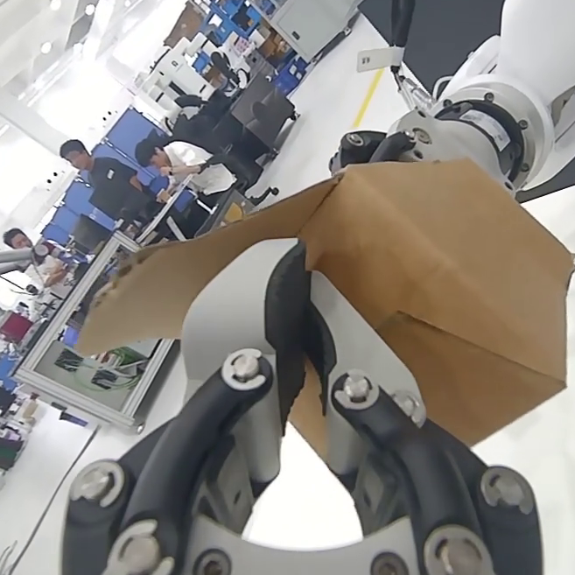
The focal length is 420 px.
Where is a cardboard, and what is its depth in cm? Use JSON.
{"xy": [430, 249], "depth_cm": 11.2}
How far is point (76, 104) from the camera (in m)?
6.108
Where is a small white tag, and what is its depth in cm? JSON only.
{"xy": [371, 60], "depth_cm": 23.8}
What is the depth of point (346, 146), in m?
0.201
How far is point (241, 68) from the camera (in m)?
4.642
